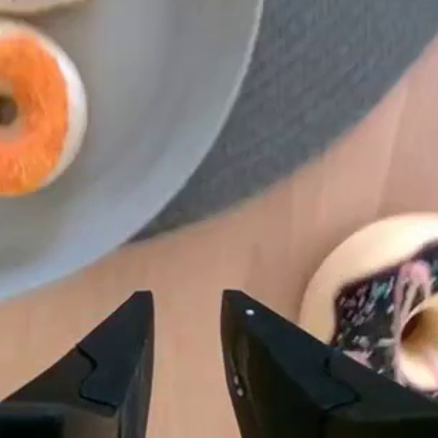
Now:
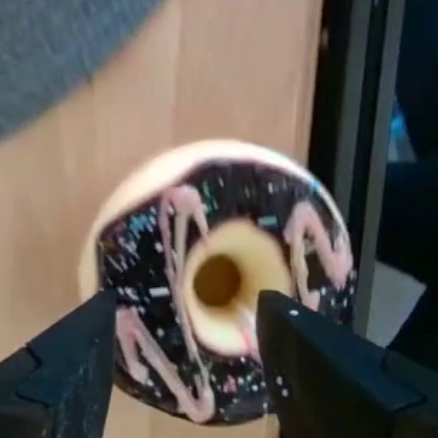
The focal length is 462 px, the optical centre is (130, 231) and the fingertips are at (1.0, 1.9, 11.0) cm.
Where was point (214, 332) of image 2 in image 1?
[413, 371]
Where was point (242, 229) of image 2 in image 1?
out of view
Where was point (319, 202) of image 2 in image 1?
out of view
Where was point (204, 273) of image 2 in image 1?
[408, 324]
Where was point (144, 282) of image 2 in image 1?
[374, 333]
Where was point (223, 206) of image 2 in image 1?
out of view
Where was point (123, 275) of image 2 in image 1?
[357, 326]
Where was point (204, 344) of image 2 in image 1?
[408, 382]
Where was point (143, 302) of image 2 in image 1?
[371, 348]
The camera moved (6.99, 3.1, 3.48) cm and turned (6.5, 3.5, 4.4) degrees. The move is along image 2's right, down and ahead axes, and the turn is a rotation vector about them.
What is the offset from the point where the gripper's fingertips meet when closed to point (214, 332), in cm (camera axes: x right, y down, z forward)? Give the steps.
Same point in image 1: (413, 371)
Lens distortion: small
Corrected for the turn = (413, 371) rotated by (-6.5, -3.5, -4.4) degrees = (397, 403)
Parallax in x = 397 − 214 = 183 px
Pixels from centre = 397 − 130 = 267 px
Depth = (focal length × move right − pixels from centre × move ahead) / parallax = (462 × 6.99 − 267 × 3.48) / 183 = (3229.38 − 929.16) / 183 = 2300.22 / 183 = 12.6 cm
Right of the camera = (x − centre x) × depth / focal length = (214 − 130) × 12.6 / 462 = 2.3 cm
Down from the camera = (y − centre y) × depth / focal length = (332 − 231) × 12.6 / 462 = 2.8 cm
Offset = (right, down, depth) − fingertips = (2.3, 2.8, 12.6) − (1.0, 1.9, 11.0) = (1.3, 0.9, 1.6) cm
Between the fingers? maybe
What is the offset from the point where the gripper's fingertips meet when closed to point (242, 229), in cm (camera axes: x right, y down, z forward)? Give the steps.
Same point in image 1: out of view, so can't triangulate
Estimated depth ≈ 11.8 cm
Right of the camera = (x − centre x) × depth / focal length = (242 − 130) × 11.8 / 462 = 2.9 cm
Down from the camera = (y − centre y) × depth / focal length = (229 − 231) × 11.8 / 462 = -0.1 cm
Offset = (right, down, depth) − fingertips = (2.9, -0.1, 11.8) − (1.0, 1.9, 11.0) = (1.9, -2.0, 0.8) cm
Between the fingers? maybe
